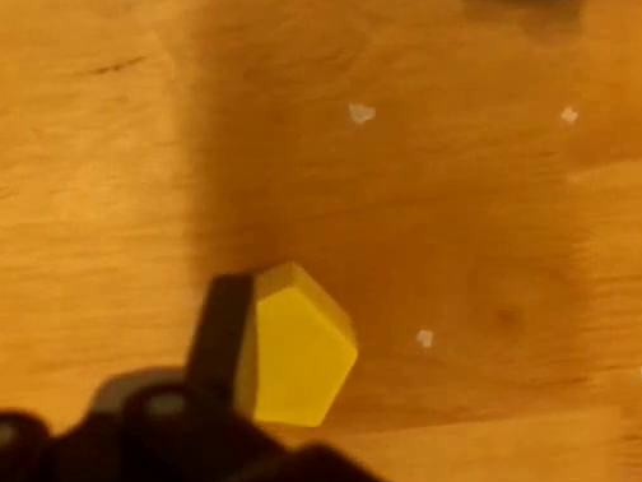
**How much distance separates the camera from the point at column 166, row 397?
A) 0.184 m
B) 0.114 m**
B

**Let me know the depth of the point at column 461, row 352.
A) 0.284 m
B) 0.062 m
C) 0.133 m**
A

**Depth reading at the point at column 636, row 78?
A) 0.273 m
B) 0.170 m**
A

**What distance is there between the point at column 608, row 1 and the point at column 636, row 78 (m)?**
0.024 m.

